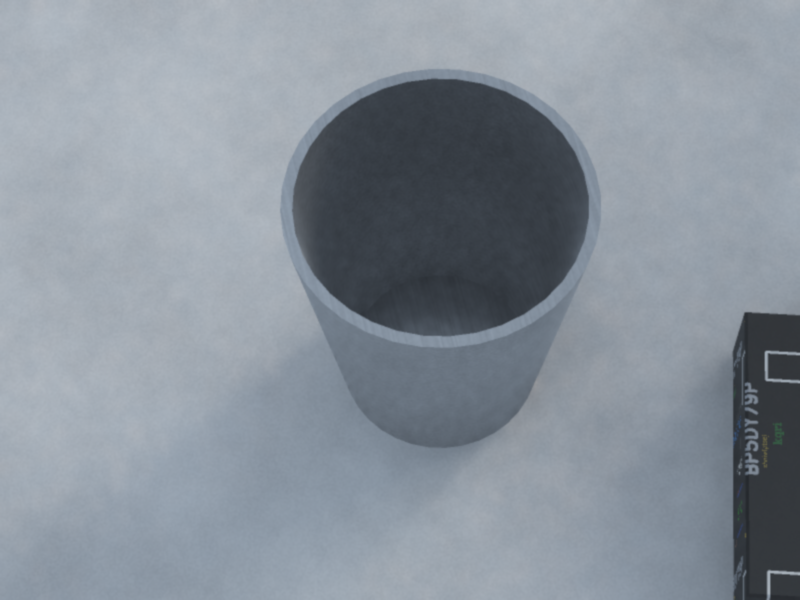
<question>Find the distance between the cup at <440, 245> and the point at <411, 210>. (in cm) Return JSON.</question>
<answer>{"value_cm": 2.0}</answer>
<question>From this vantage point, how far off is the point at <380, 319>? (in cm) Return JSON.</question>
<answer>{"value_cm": 58.2}</answer>
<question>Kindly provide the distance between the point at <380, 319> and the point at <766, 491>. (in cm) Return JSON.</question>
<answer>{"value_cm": 12.2}</answer>
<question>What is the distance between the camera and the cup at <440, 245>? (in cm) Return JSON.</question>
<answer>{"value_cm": 57.6}</answer>
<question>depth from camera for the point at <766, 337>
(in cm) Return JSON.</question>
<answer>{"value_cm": 55.2}</answer>
